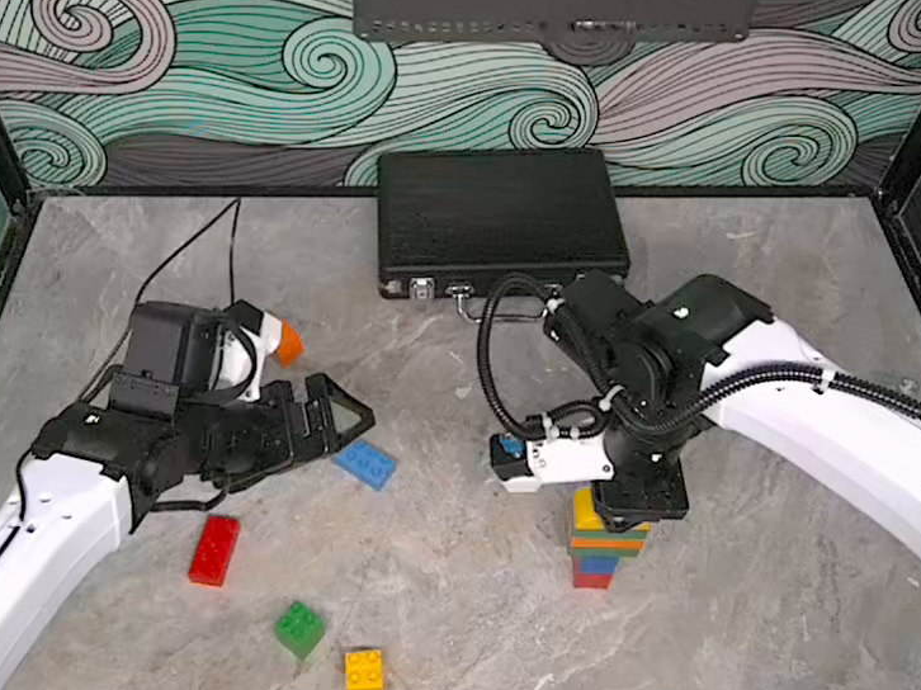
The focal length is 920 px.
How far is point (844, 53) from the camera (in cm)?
112.5
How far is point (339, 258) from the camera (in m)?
1.18
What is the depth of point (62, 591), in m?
0.53
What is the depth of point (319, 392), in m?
0.73
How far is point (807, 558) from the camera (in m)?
0.91
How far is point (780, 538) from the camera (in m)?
0.93
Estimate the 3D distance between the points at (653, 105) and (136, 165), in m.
0.69
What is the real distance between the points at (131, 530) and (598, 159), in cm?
81.8
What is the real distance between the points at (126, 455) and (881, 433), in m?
0.44
